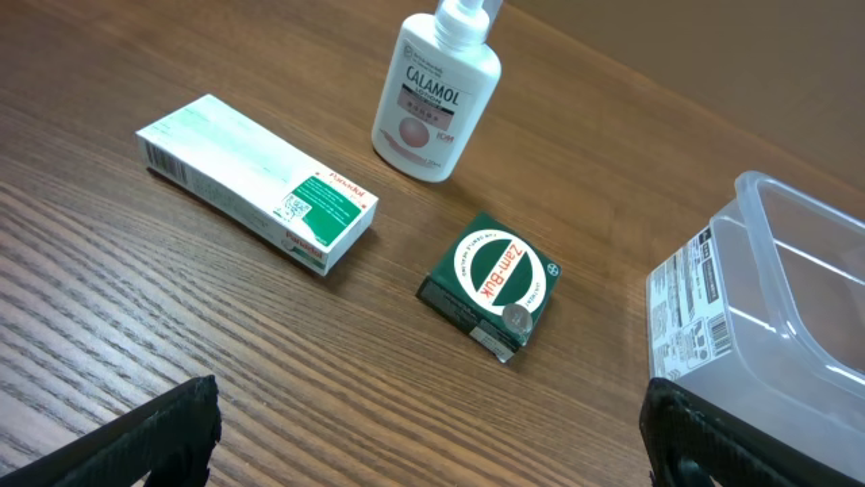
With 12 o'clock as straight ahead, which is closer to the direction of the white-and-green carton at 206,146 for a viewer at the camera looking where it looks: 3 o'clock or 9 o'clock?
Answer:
9 o'clock
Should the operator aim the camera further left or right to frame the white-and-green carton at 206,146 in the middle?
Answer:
left
